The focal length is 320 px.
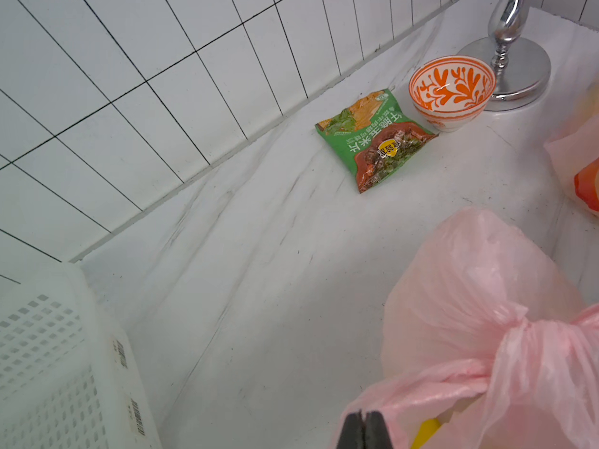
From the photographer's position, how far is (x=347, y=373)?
1.042 feet

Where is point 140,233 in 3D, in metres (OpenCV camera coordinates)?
(-0.222, 0.015, 0.510)

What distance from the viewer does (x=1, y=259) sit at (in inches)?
21.89

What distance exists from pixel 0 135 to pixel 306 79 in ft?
1.39

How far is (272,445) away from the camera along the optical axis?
1.010 ft

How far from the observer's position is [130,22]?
460 mm

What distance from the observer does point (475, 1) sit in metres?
0.58

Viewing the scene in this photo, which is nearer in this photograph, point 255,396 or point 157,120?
point 255,396

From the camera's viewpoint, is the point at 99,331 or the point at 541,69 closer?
the point at 99,331

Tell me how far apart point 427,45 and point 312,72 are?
0.21m

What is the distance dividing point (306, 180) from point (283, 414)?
284mm

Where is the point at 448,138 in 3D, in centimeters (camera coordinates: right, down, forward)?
(21.4, -11.5, 43.7)

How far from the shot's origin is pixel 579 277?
28.7cm

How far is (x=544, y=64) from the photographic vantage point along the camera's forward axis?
43.0 centimetres

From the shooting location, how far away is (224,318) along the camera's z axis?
0.40 metres

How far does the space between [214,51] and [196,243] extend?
0.27 metres

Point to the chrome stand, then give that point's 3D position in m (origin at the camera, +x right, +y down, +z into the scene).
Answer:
(516, 68), at (0.321, -0.217, 0.441)

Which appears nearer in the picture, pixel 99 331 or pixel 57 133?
pixel 99 331

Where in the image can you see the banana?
(424,435)
